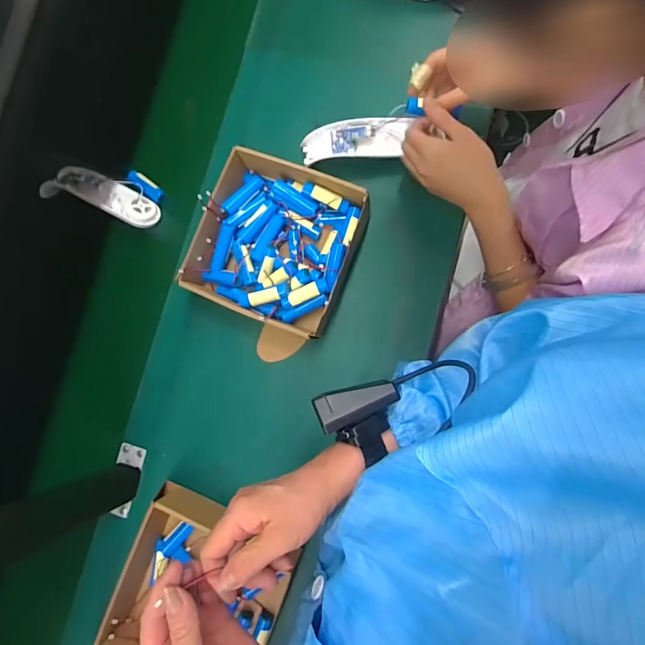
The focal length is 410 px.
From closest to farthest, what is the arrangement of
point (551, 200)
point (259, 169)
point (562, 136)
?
point (551, 200) < point (562, 136) < point (259, 169)

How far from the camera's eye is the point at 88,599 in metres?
0.579

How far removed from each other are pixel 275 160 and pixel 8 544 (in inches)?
19.97

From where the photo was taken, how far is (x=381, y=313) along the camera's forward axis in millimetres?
543

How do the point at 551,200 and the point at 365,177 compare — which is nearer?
the point at 551,200

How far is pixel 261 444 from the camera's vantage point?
55.5cm

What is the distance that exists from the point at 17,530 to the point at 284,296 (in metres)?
0.367

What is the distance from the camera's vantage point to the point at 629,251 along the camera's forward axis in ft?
0.918

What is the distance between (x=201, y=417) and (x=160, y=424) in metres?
0.061

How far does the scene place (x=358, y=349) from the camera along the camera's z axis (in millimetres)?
545

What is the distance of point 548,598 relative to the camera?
0.510 ft

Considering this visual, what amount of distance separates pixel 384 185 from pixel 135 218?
353 millimetres

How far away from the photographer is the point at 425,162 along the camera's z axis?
0.459 meters

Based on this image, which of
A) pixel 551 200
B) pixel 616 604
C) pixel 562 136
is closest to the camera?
pixel 616 604

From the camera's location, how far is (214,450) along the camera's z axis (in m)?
0.570

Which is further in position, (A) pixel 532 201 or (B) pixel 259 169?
(B) pixel 259 169

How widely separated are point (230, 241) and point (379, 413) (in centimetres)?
32.6

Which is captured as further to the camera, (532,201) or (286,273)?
(286,273)

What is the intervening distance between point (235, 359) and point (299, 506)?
0.298 metres

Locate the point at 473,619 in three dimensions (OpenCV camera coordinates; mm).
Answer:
(66, 130, 178)

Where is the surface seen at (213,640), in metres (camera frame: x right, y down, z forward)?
(-0.084, 0.247, 0.315)

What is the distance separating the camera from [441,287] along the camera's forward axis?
0.526 meters

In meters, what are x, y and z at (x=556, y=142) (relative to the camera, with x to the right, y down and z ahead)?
(0.272, -0.208, 0.470)
